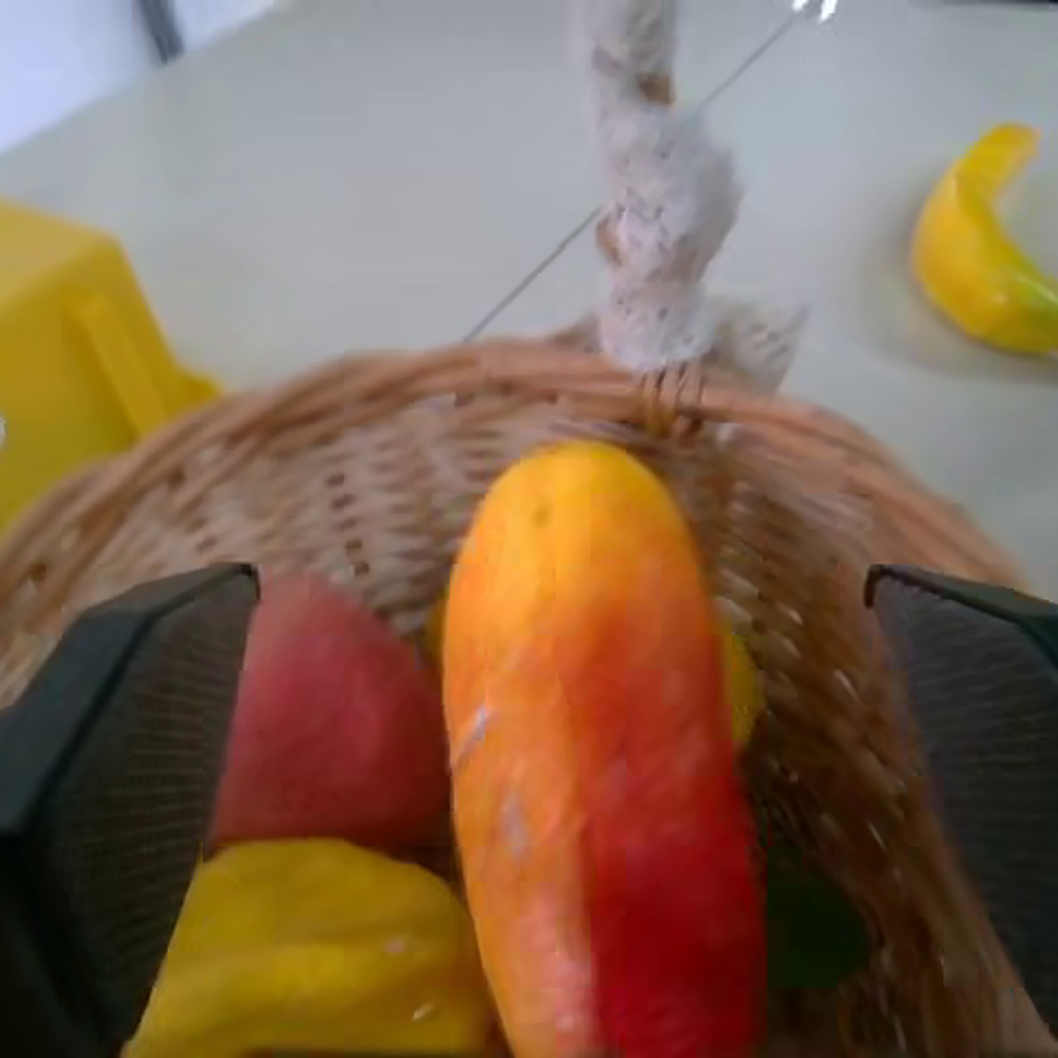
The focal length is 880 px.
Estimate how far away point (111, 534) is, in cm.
19.1
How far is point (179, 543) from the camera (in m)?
0.20
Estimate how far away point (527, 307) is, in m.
0.36
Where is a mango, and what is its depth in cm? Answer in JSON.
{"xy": [594, 728], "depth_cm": 13.2}
